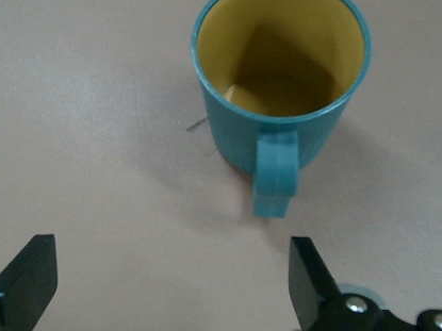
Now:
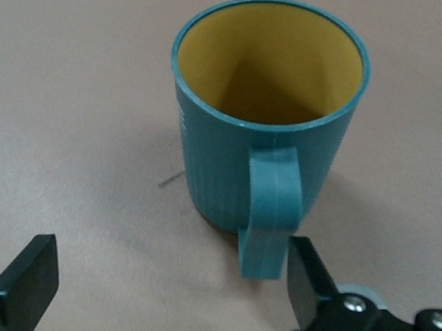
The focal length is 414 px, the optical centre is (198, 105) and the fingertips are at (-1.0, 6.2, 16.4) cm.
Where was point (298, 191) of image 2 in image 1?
[296, 166]
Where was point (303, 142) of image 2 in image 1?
[303, 126]
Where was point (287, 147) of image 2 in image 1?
[289, 131]
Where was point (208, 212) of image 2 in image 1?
[227, 158]
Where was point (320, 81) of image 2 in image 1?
[330, 45]
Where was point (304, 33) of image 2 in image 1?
[315, 5]
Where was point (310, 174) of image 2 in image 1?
[312, 141]
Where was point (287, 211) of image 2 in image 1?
[285, 183]
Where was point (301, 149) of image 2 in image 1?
[302, 131]
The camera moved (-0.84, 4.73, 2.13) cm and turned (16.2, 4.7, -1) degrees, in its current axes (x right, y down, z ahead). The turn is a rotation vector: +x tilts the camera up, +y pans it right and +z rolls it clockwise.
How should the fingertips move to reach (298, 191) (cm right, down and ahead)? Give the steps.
Same point in image 1: (296, 166)
Lens distortion: small
With the camera's turn undone = (296, 166) rotated by (-16.2, -4.7, 1) degrees = (265, 294)
Shift in y = 294 - 191 = 103 px
Pixels from centre = 294 - 105 = 189 px
Depth = (focal length × move down - pixels from centre × move ahead) / shift = (414 × 4.73 - 189 × 2.13) / 103 = (1958.22 - 402.57) / 103 = 1555.65 / 103 = 15.1 cm
Right of the camera = (x - centre x) × depth / focal length = (298 - 198) × 15.1 / 414 = 3.6 cm
Down from the camera = (y - centre y) × depth / focal length = (191 - 105) × 15.1 / 414 = 3.1 cm
From the fingertips = (right, down, depth) - fingertips = (3.6, 3.1, 15.1) - (-1.0, 6.2, 16.4) = (4.6, -3.1, -1.3) cm
Between the fingers? no
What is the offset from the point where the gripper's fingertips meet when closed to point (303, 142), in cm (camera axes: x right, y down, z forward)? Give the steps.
Same point in image 1: (303, 126)
Lens distortion: small
With the camera's turn undone = (303, 126) rotated by (-16.2, -4.7, 1) degrees = (271, 249)
Shift in y = 249 - 142 = 107 px
Pixels from centre = 249 - 105 = 144 px
Depth = (focal length × move down - pixels from centre × move ahead) / shift = (414 × 4.73 - 144 × 2.13) / 107 = (1958.22 - 306.72) / 107 = 1651.5 / 107 = 15.4 cm
Right of the camera = (x - centre x) × depth / focal length = (303 - 198) × 15.4 / 414 = 3.9 cm
Down from the camera = (y - centre y) × depth / focal length = (142 - 105) × 15.4 / 414 = 1.4 cm
From the fingertips = (right, down, depth) - fingertips = (3.9, 1.4, 15.4) - (-1.0, 6.2, 16.4) = (4.9, -4.8, -1.0) cm
Between the fingers? no
